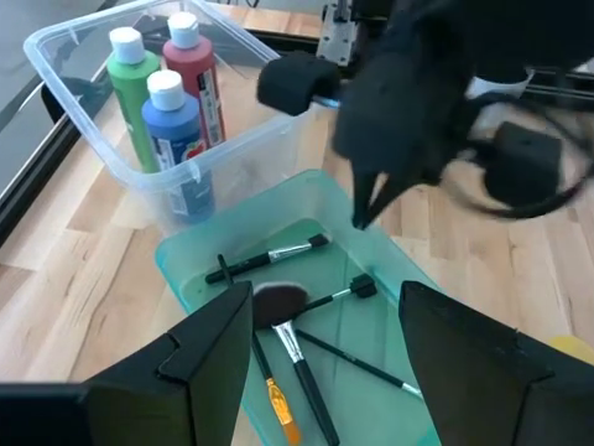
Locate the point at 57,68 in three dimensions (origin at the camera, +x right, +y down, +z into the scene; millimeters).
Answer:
(-248, -159, 408)

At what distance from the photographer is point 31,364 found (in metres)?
0.350

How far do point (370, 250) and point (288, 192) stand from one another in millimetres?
104

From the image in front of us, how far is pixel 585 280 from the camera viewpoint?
431mm

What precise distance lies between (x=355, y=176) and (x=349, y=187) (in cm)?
22.0

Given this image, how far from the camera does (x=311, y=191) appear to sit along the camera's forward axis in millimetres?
433

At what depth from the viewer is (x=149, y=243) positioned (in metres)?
0.431

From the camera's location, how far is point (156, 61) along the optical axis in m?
0.387

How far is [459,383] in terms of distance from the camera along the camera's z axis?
0.076m

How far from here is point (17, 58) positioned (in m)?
2.072

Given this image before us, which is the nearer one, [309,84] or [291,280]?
[309,84]

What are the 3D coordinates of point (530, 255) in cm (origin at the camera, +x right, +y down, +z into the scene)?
(26.0, 3.7, 44.6)

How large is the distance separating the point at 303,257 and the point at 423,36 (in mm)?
266

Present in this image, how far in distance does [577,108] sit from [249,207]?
538mm

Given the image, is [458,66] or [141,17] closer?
[458,66]

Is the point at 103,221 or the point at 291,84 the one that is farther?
the point at 103,221

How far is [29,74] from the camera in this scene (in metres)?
1.992
